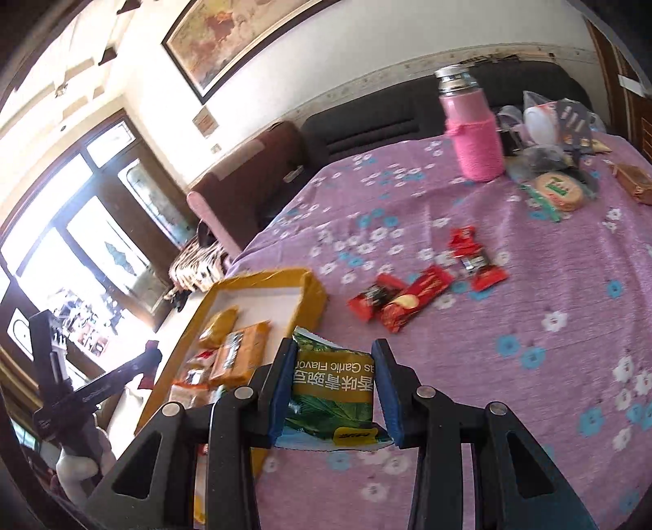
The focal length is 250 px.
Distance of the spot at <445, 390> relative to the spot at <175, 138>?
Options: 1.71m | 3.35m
3.35m
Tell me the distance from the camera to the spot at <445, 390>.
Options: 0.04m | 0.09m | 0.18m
0.18m
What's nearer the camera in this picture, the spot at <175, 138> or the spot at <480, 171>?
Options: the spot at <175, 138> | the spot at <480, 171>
the spot at <480, 171>
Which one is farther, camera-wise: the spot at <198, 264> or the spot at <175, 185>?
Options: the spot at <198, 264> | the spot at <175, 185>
the spot at <175, 185>
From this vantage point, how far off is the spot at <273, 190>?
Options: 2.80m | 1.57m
1.57m
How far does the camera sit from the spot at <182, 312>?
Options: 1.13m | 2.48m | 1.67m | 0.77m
2.48m
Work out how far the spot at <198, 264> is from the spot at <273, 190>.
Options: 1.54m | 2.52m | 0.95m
0.95m
